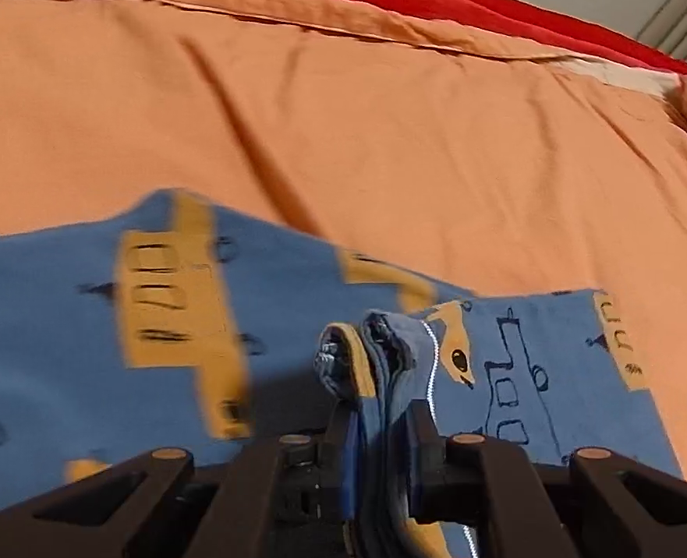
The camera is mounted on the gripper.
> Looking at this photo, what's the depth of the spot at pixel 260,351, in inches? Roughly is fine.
~8 inches
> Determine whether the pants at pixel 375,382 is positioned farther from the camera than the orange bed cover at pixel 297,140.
no
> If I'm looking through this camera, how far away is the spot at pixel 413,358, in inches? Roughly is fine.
~6 inches
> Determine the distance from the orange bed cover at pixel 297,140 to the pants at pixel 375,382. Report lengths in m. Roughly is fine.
~0.18 metres
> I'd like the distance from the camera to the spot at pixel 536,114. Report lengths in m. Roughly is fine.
~0.44 metres
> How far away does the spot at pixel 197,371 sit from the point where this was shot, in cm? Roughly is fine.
~19 centimetres
